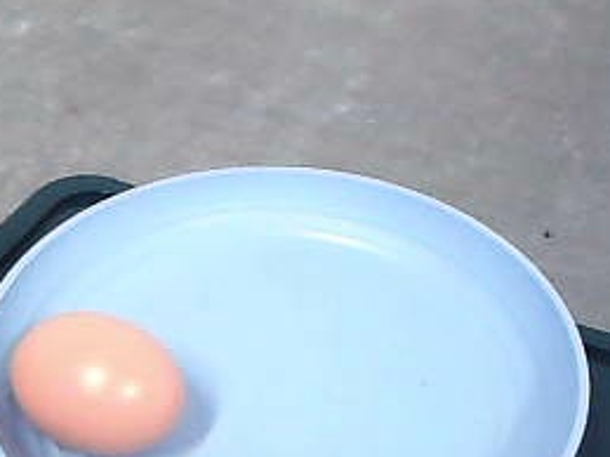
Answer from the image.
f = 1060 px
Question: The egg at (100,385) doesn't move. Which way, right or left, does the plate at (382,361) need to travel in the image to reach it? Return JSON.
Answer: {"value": "left"}

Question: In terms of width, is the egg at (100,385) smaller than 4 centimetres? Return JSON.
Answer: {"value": false}

